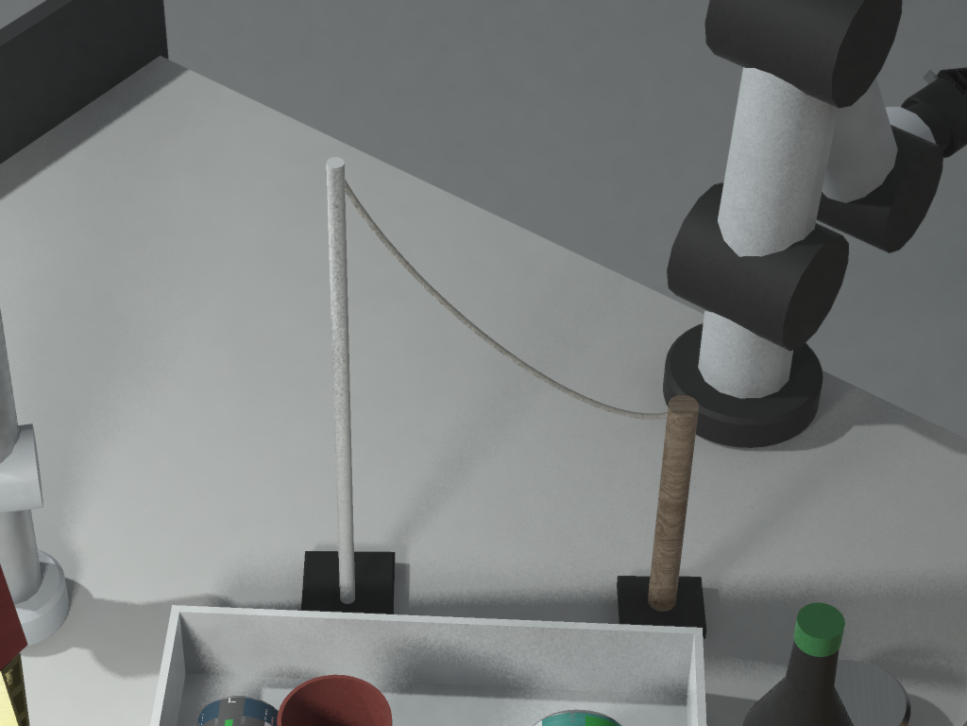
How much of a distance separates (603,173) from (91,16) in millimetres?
1478

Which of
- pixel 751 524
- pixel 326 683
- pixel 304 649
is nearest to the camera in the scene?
pixel 326 683

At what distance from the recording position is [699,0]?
3.983 metres

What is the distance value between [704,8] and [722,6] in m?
2.254

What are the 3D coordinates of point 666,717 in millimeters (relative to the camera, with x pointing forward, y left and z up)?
(1749, -140, -271)

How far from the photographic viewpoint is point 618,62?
3840 mm

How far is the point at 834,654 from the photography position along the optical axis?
1.436 metres

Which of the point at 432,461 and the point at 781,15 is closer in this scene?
the point at 781,15

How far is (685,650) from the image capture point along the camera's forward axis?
1.730 metres

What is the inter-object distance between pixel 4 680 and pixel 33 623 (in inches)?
20.14

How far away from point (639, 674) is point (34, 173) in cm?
84.7

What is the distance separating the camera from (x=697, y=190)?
3591 millimetres

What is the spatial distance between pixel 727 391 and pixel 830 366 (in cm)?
136.3

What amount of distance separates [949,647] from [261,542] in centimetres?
56.1

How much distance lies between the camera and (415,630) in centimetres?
172.7

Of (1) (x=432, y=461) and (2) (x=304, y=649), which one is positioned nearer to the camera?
(2) (x=304, y=649)

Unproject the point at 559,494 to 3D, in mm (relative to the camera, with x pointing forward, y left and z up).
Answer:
(1924, -64, -111)

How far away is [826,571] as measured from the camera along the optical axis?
1.867 meters

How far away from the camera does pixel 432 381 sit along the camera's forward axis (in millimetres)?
2023

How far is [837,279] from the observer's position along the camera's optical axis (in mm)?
1919

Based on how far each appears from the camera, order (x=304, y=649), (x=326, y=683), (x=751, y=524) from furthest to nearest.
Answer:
(x=751, y=524)
(x=304, y=649)
(x=326, y=683)

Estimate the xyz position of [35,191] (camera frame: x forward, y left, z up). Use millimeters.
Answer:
(2208, 432, 165)

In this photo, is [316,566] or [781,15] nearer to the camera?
[781,15]
